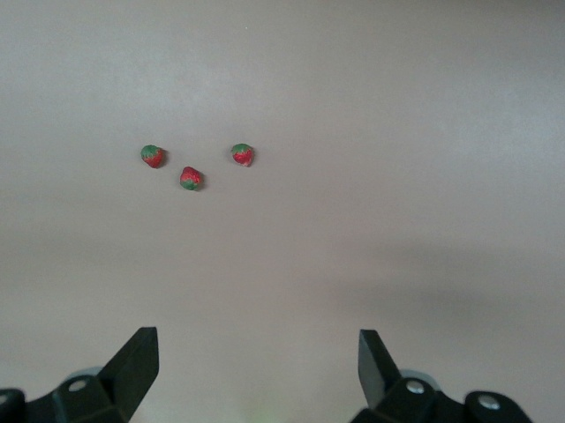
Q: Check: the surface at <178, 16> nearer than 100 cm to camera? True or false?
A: true
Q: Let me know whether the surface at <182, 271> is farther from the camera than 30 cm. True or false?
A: true
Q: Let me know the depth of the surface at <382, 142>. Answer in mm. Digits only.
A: 537
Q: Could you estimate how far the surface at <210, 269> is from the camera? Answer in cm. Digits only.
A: 59.3
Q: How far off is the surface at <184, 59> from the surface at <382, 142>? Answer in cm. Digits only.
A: 33.7
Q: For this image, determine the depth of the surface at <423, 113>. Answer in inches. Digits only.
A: 20.7
